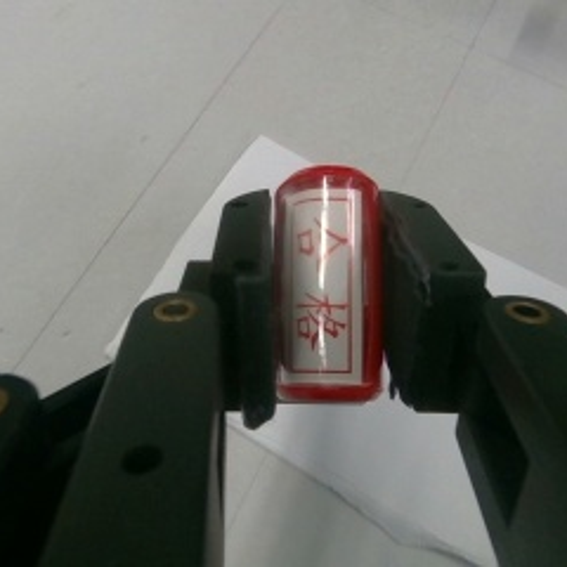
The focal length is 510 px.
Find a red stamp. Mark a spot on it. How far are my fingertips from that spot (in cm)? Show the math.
Where the fingertips would meet: at (311, 261), depth ~ 10.8 cm
Red stamp: at (327, 289), depth ~ 10.2 cm
Ahead = object depth - fingertip depth = 10.2 - 10.8 = -0.6 cm
Right of the fingertips ~ 0.3 cm
Down from the fingertips ~ 0.6 cm
Straight-line distance = sqrt(ahead**2 + right**2 + down**2) = sqrt((-0.6)**2 + 0.3**2 + 0.6**2) = 0.9 cm
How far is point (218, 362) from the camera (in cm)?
7.1
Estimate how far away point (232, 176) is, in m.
0.21
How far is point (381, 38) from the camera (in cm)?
24.8
